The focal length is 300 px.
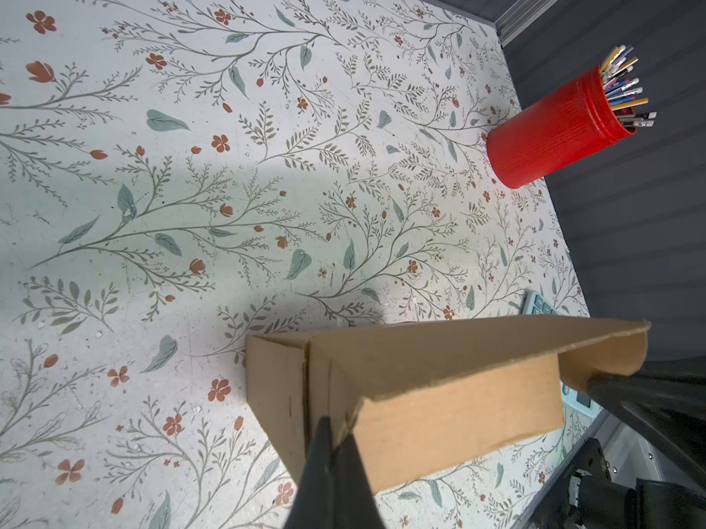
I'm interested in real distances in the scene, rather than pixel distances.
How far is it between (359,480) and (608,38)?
31.40 inches

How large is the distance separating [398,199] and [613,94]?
0.34 m

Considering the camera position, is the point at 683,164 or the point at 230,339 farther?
the point at 683,164

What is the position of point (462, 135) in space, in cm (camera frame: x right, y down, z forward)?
(17.0, -19.1, 48.5)

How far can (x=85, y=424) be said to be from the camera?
7.03 inches

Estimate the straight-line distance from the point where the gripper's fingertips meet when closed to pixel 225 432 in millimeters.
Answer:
173

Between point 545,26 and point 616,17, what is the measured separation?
11.7 centimetres

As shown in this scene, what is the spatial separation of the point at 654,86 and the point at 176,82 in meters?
0.73

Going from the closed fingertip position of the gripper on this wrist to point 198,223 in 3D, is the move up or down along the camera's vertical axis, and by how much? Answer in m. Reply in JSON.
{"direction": "up", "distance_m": 0.083}

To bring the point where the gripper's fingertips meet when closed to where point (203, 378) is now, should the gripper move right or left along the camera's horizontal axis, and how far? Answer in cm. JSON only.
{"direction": "left", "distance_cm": 10.8}

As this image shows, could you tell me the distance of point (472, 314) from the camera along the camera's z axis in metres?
0.41

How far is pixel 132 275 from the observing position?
0.683 feet

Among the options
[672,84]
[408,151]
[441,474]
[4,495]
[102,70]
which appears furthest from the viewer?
[672,84]

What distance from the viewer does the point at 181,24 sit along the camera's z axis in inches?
10.47

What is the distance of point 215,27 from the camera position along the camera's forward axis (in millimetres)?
284

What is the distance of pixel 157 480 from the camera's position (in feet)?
0.64

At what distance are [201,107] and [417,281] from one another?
0.28 meters

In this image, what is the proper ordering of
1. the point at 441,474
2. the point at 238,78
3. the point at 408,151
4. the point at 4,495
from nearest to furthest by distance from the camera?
the point at 4,495 < the point at 238,78 < the point at 441,474 < the point at 408,151

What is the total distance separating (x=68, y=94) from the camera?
8.14 inches

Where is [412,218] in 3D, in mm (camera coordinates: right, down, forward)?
(74, -55, 386)

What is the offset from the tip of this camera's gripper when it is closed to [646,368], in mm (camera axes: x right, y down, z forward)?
(154, -2, 67)

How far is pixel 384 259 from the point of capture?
1.134 feet

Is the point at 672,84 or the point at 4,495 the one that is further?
the point at 672,84

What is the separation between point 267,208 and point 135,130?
118mm

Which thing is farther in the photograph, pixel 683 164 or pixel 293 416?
pixel 683 164

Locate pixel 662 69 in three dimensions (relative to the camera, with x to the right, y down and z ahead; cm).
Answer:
(50.3, -29.8, 52.6)

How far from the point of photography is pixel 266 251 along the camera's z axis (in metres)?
0.27
